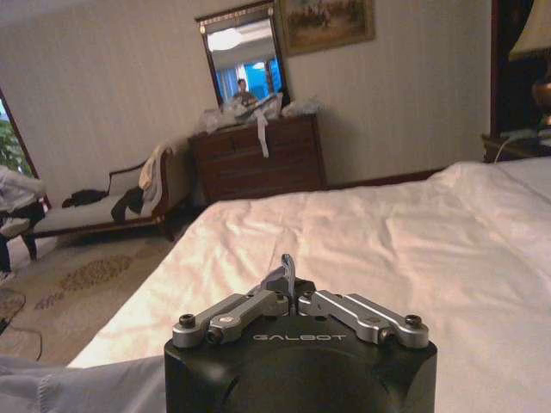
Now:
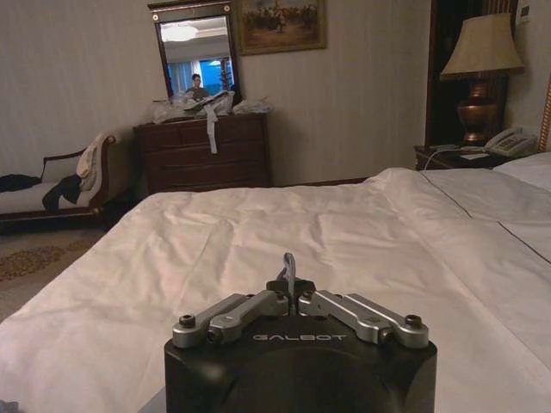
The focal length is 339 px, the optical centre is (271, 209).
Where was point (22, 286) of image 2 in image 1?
[99, 294]
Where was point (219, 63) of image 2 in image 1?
[263, 65]
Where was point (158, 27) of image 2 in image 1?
[205, 38]
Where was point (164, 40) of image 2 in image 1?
[211, 49]
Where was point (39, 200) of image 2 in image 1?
[108, 213]
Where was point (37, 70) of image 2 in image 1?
[100, 92]
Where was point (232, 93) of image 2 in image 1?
[280, 95]
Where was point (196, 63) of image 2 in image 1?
[241, 67]
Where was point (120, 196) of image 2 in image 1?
[179, 204]
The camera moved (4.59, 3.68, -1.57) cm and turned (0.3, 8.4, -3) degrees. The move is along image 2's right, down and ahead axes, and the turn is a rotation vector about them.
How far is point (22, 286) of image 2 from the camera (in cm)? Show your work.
In image 1: (99, 294)
Lens distortion: small
Corrected for the turn = (99, 294) rotated by (-0.3, -8.4, 3) degrees = (26, 293)
Disparity in y = 293 − 286 = 7 px, too small to triangulate
Depth ≈ 222.5 cm
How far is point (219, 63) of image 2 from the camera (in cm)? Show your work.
In image 1: (263, 65)
Lens distortion: small
Corrected for the turn = (263, 65) rotated by (-0.3, -8.4, 3) degrees = (220, 64)
Disparity in x = 220 − 219 = 1 px, too small to triangulate
Depth ≈ 318.8 cm
